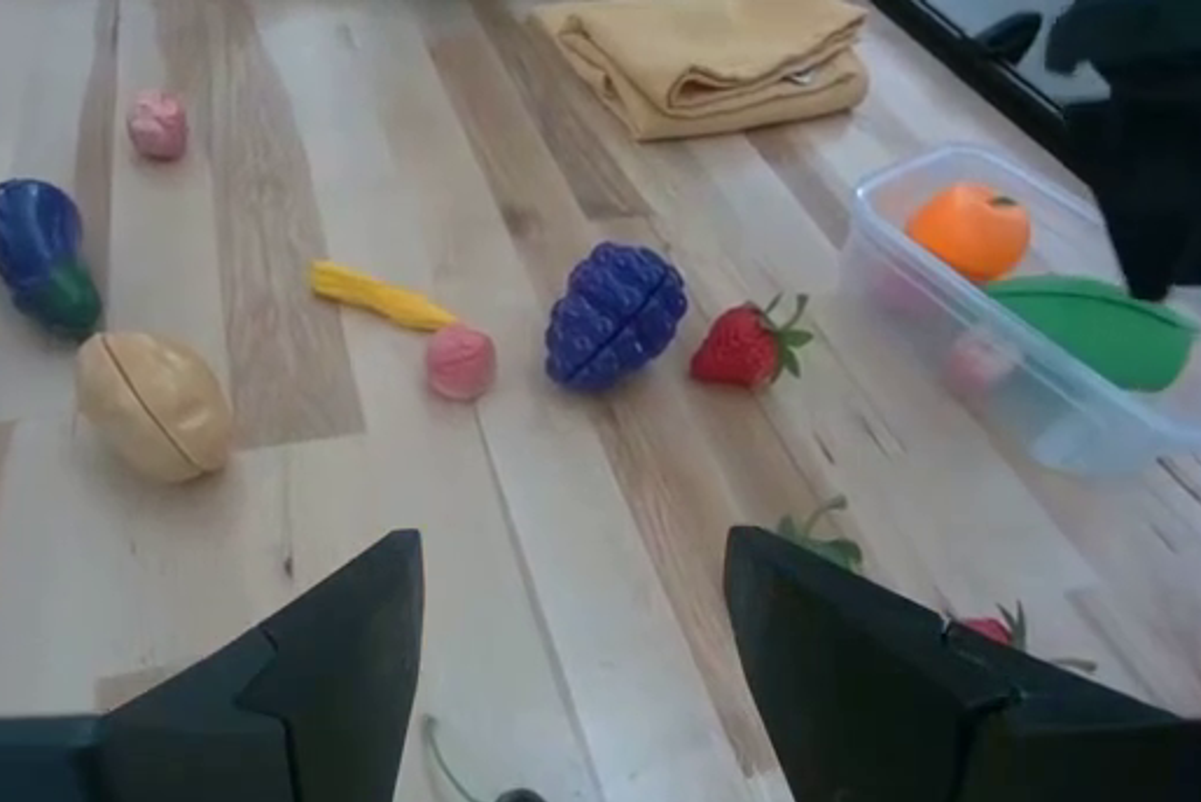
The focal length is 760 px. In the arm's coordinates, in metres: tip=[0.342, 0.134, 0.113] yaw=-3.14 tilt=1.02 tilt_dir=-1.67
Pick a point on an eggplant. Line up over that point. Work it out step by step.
Eggplant: pixel (26, 218)
Spot straight below the gripper: (466, 779)
Offset right in the image ~ -0.177 m
Offset up in the image ~ 0.184 m
Image right, in the arm's axes = (cos(yaw), sin(yaw)) = (cos(-3.14), sin(-3.14)) = (-1.000, -0.002)
Image up, in the arm's axes = (-sin(yaw), cos(yaw)) = (0.002, -1.000)
Move = offset right * image right + offset up * image up = -0.177 * (-1.000, -0.002) + 0.184 * (0.002, -1.000) = (0.177, -0.184) m
Goal = tip + move = (0.342, 0.134) + (0.177, -0.184) = (0.519, -0.050) m
Length of the move = sqrt(0.177**2 + (-0.184)**2) = 0.255 m
Lined up before moving (within 0.02 m)? 0.255 >= 0.02, so no
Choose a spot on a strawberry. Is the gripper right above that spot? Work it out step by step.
Strawberry: pixel (744, 358)
Spot straight below the gripper: (466, 779)
Offset right in the image ~ 0.107 m
Offset up in the image ~ 0.162 m
Image right, in the arm's axes = (cos(yaw), sin(yaw)) = (cos(-3.14), sin(-3.14)) = (-1.000, -0.002)
Image up, in the arm's axes = (-sin(yaw), cos(yaw)) = (0.002, -1.000)
Move = offset right * image right + offset up * image up = 0.107 * (-1.000, -0.002) + 0.162 * (0.002, -1.000) = (-0.107, -0.162) m
Goal = tip + move = (0.342, 0.134) + (-0.107, -0.162) = (0.235, -0.028) m
Length of the move = sqrt((-0.107)**2 + (-0.162)**2) = 0.194 m
Lined up (within 0.02 m)? 0.194 >= 0.02, so no
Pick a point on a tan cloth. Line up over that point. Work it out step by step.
Tan cloth: pixel (697, 66)
Spot straight below the gripper: (466, 779)
Offset right in the image ~ 0.114 m
Offset up in the image ~ 0.367 m
Image right, in the arm's axes = (cos(yaw), sin(yaw)) = (cos(-3.14), sin(-3.14)) = (-1.000, -0.002)
Image up, in the arm's axes = (-sin(yaw), cos(yaw)) = (0.002, -1.000)
Move = offset right * image right + offset up * image up = 0.114 * (-1.000, -0.002) + 0.367 * (0.002, -1.000) = (-0.113, -0.367) m
Goal = tip + move = (0.342, 0.134) + (-0.113, -0.367) = (0.229, -0.233) m
Length of the move = sqrt((-0.113)**2 + (-0.367)**2) = 0.384 m
Lined up before moving (within 0.02 m)? 0.384 >= 0.02, so no
